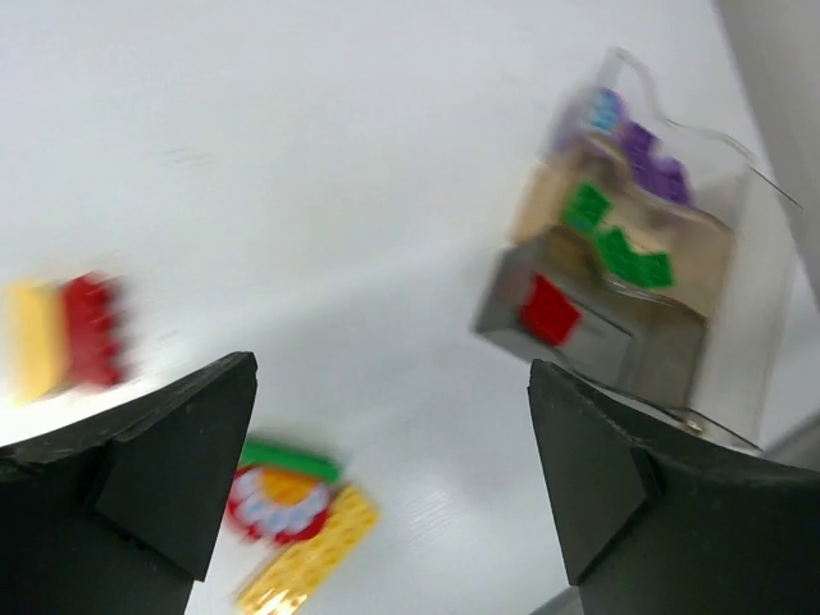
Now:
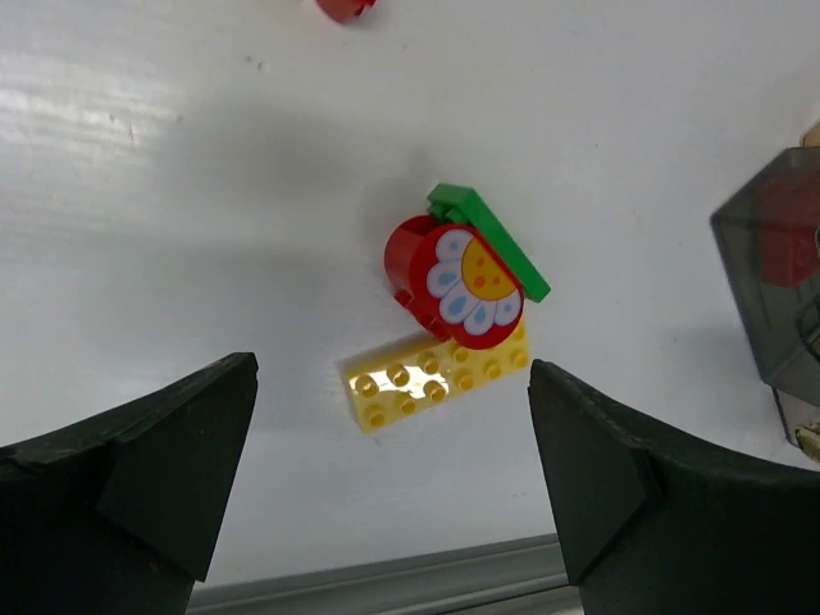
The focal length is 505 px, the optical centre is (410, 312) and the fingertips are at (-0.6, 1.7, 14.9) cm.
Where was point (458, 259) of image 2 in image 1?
[260, 488]
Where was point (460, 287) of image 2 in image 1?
[271, 505]
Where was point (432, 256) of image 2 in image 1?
[238, 497]
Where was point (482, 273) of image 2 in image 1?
[282, 487]
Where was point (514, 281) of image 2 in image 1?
[311, 479]
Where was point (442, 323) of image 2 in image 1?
[271, 535]
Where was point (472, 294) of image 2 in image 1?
[282, 504]
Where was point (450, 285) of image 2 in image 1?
[262, 507]
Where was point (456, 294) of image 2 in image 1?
[270, 510]
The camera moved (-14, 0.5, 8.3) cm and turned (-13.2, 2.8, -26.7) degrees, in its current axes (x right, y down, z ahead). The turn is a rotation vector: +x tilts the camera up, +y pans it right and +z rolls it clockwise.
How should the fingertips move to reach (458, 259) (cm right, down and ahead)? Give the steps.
Match in image 1: (260, 488)
Lens distortion: small
Without the rotation = (260, 488) rotated by (13.2, -2.8, 26.7) degrees = (203, 283)
Parallax in x = 203 - 458 = -255 px
Pixels from centre = 203 - 410 = -207 px
Depth = (focal length * move right - pixels from centre * move ahead) / parallax = (505 * (-14) - (-207) * 8.3) / (-255) = (-7070 - (-1718.1)) / (-255) = -5351.9 / (-255) = 21.0 cm
Right of the camera = (x - centre x) * depth / focal length = (458 - 410) * 21.0 / 505 = 2.0 cm
Down from the camera = (y - centre y) * depth / focal length = (259 - 312) * 21.0 / 505 = -2.2 cm
From the fingertips = (right, down, depth) - fingertips = (2.0, -2.2, 21.0) - (-0.6, 1.7, 14.9) = (2.6, -3.9, 6.1) cm
Is that point where the fingertips would close? no
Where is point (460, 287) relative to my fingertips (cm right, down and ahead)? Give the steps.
Match in image 1: (271, 505)
Lens distortion: small
Without the rotation = (271, 505) rotated by (13.2, -2.8, 26.7) degrees = (207, 302)
Parallax in x = 207 - 460 = -253 px
Pixels from centre = 207 - 410 = -203 px
Depth = (focal length * move right - pixels from centre * move ahead) / parallax = (505 * (-14) - (-203) * 8.3) / (-253) = (-7070 - (-1684.9)) / (-253) = -5385.1 / (-253) = 21.3 cm
Right of the camera = (x - centre x) * depth / focal length = (460 - 410) * 21.3 / 505 = 2.1 cm
Down from the camera = (y - centre y) * depth / focal length = (287 - 312) * 21.3 / 505 = -1.1 cm
From the fingertips = (right, down, depth) - fingertips = (2.1, -1.1, 21.3) - (-0.6, 1.7, 14.9) = (2.7, -2.8, 6.4) cm
Is that point where the fingertips would close? no
